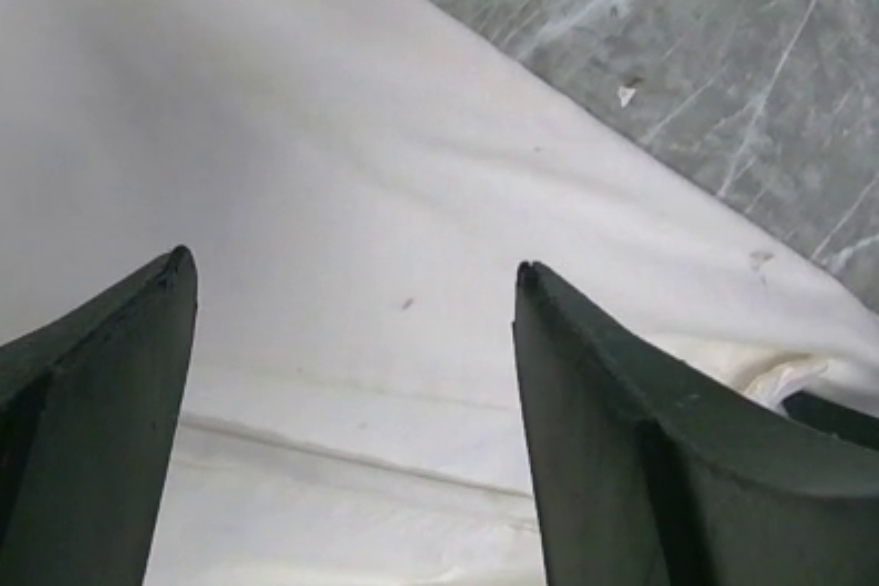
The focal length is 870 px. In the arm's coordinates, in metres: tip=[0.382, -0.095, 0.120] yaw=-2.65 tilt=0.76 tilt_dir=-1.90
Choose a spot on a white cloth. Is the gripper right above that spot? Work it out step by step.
White cloth: pixel (7, 45)
Where the gripper would land: (140, 114)
Offset right in the picture ~ -0.030 m
Offset up in the picture ~ 0.023 m
Picture right, in the arm's axes = (cos(yaw), sin(yaw)) = (cos(-2.65), sin(-2.65)) = (-0.882, -0.472)
Picture up, in the arm's axes = (-sin(yaw), cos(yaw)) = (0.472, -0.882)
Move = offset right * picture right + offset up * picture up = -0.030 * (-0.882, -0.472) + 0.023 * (0.472, -0.882) = (0.037, -0.006) m
Goal = tip + move = (0.382, -0.095) + (0.037, -0.006) = (0.419, -0.101) m
Distance to move = sqrt(0.037**2 + (-0.006)**2) = 0.037 m
Lined up (within 0.02 m)? 0.037 >= 0.02, so no
